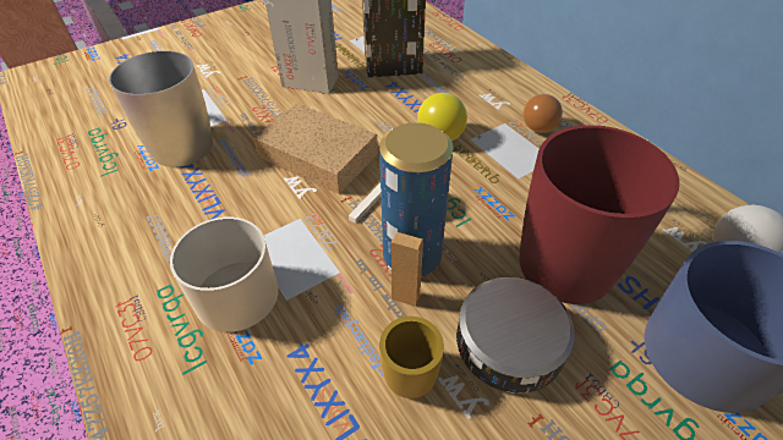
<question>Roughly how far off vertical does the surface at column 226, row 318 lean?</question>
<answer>Approximately 1 degree</answer>
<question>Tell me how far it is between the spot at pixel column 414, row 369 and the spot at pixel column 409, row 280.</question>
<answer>Approximately 0.080 meters</answer>
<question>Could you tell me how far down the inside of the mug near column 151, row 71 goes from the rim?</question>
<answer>Approximately 0.088 meters</answer>
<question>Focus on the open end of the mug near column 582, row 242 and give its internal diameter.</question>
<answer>Approximately 0.092 meters</answer>
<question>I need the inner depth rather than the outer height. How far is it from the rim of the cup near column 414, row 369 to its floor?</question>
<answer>Approximately 0.041 meters</answer>
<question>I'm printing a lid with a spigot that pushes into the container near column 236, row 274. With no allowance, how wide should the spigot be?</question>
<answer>Approximately 0.068 meters</answer>
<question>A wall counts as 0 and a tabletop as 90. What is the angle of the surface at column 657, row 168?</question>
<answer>Approximately 1 degree</answer>
